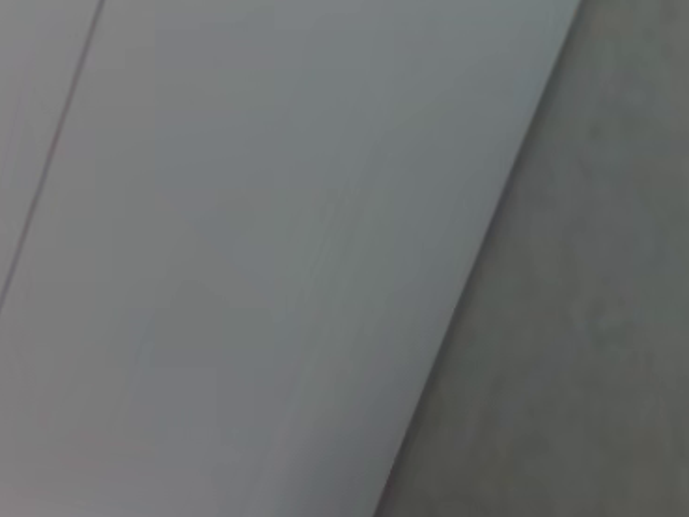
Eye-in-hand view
Estimate the real-world distance between pixel x=499, y=267 and pixel x=508, y=10. Tell me briefly.
Roughly 0.321 m.
between pixel x=484, y=32 and pixel x=499, y=267 which is further from camera
Tell me briefly.
Farther: pixel x=499, y=267
How far is pixel x=312, y=349 from me, looking through this camera? Tell me briefly.
It's about 0.944 m away.
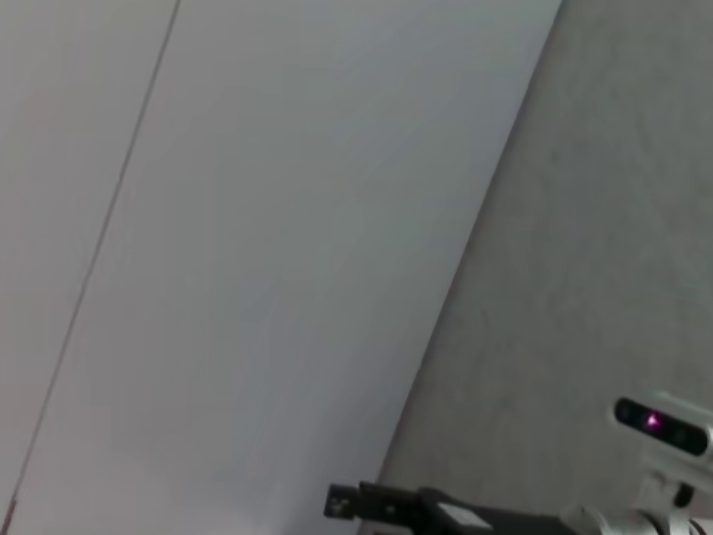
Estimate the real-world distance between pixel x=558, y=342 and pixel x=289, y=435. Tell me briefly.
Roughly 0.457 m.
How far is pixel x=411, y=364 from me, looking through this camera? Tell me briefly.
It's about 1.224 m away.
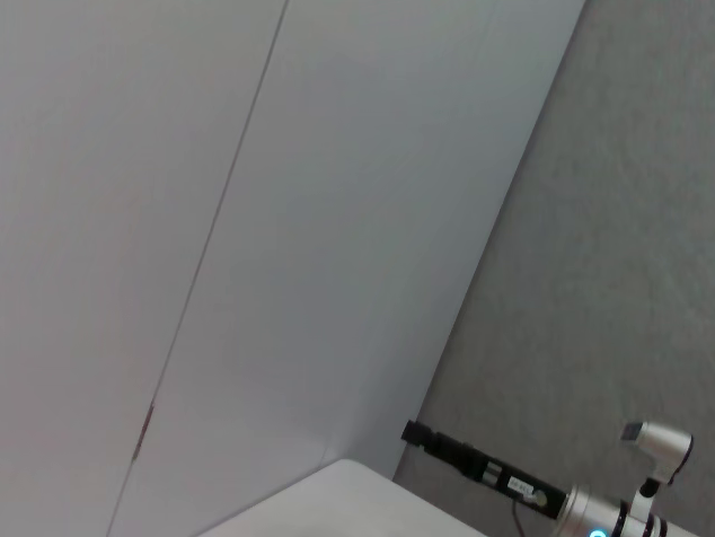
Estimate the real-world distance between pixel x=526, y=137 and pixel x=620, y=301. Tell me briefly.
Roughly 0.323 m.
How far is pixel x=526, y=137 from me, looking through this camera? Tell me briefly.
It's about 1.193 m away.
